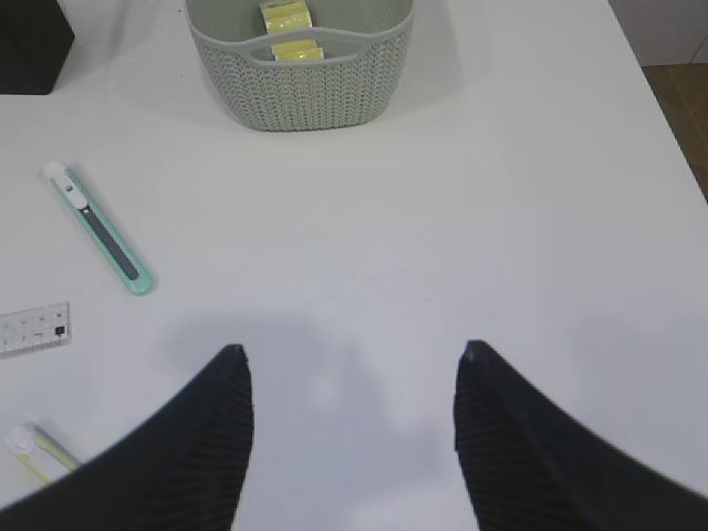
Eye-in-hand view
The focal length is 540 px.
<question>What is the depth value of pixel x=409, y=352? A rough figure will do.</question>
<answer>33 cm</answer>
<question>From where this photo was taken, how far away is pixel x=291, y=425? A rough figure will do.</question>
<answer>30 cm</answer>
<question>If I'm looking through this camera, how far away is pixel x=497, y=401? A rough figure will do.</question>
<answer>9 cm</answer>
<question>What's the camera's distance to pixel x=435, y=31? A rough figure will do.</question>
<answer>48 cm</answer>
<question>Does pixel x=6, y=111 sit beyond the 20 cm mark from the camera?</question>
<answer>yep</answer>
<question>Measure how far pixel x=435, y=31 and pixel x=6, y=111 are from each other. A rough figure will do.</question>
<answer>36 cm</answer>
